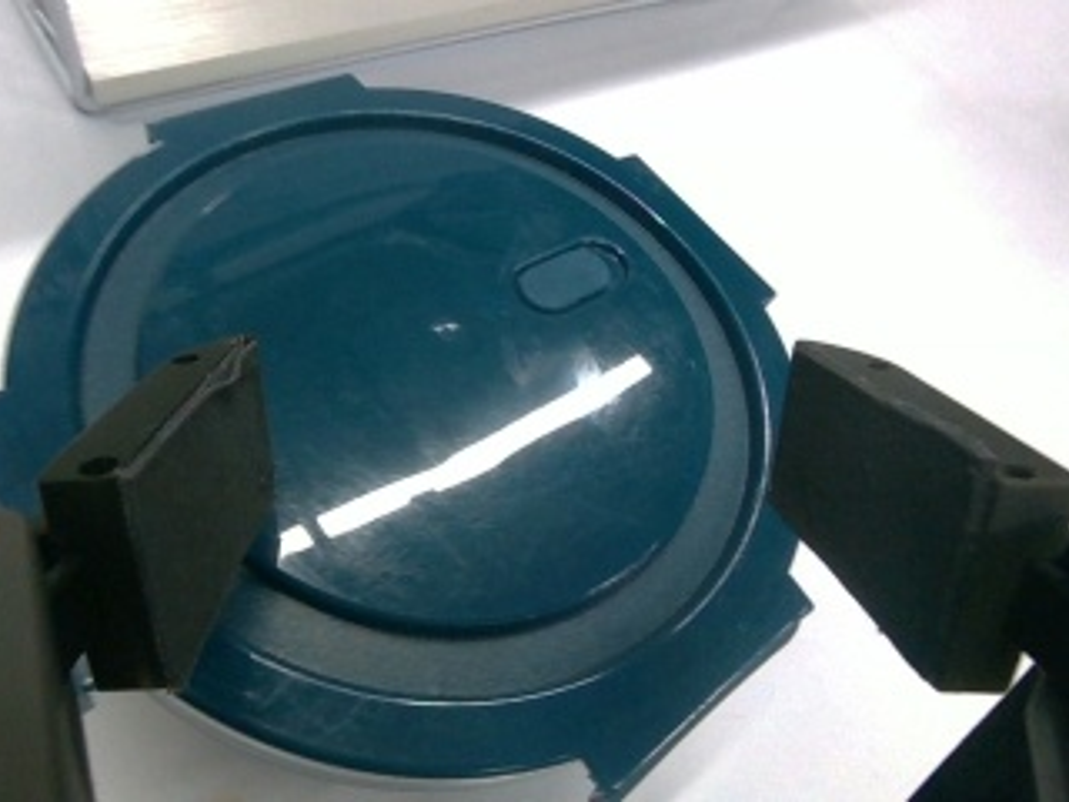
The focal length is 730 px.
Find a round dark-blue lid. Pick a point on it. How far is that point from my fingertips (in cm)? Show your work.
Where the fingertips would meet: pixel (506, 370), depth ≈ 10.8 cm
Round dark-blue lid: pixel (512, 596), depth ≈ 10.4 cm
Forward = object depth − fingertip depth = 10.4 − 10.8 = -0.4 cm
Right of the fingertips ≈ 0.1 cm
Down from the fingertips ≈ 3.3 cm
Distance = √(forward² + right² + down²) = √((-0.4)² + 0.1² + 3.3²) = 3.3 cm
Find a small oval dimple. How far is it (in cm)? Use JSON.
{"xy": [569, 275], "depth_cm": 15.0}
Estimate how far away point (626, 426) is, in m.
0.130
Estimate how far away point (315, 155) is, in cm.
15.6
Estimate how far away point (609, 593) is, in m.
0.110
